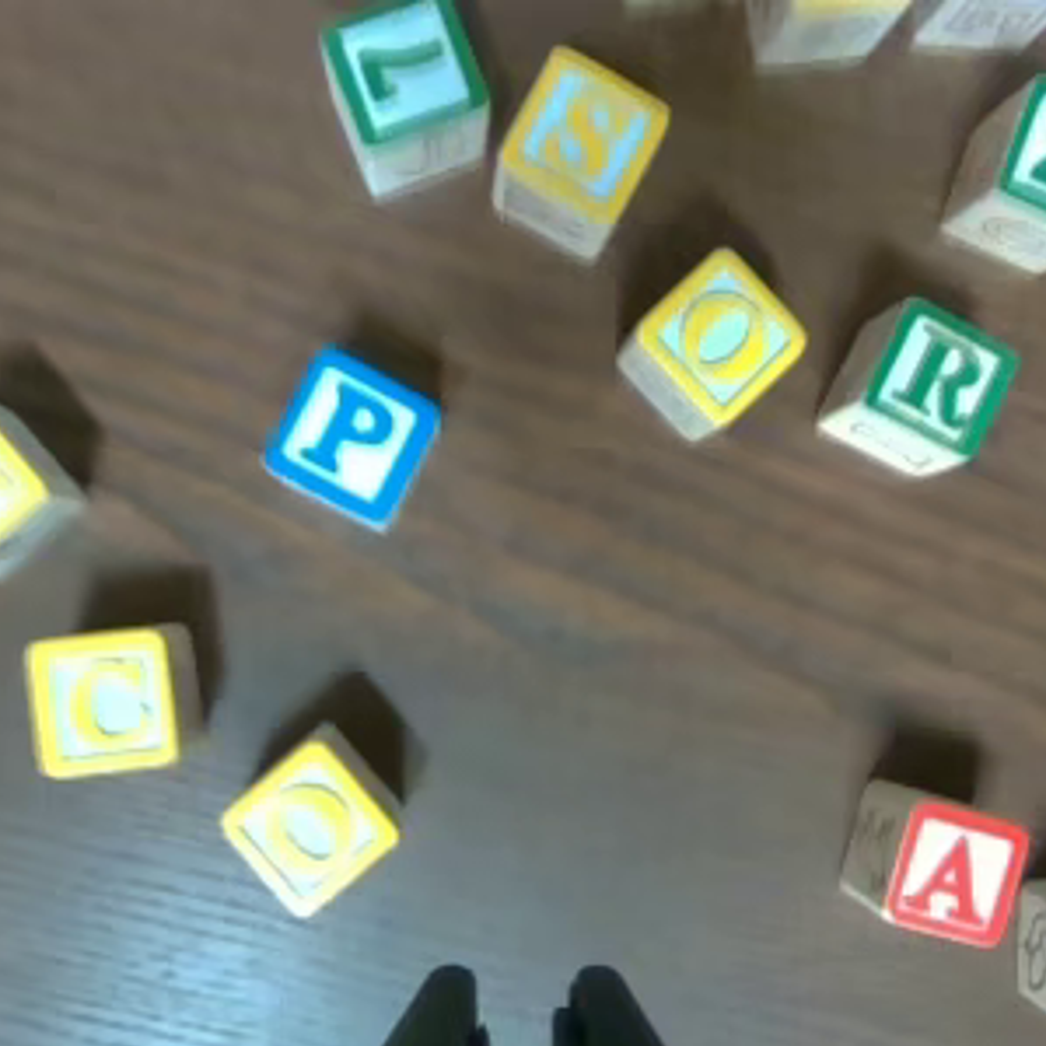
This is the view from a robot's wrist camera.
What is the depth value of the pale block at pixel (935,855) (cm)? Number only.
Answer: 26.5
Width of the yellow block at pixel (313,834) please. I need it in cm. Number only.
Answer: 3.3
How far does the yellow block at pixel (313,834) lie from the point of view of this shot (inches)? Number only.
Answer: 10.0
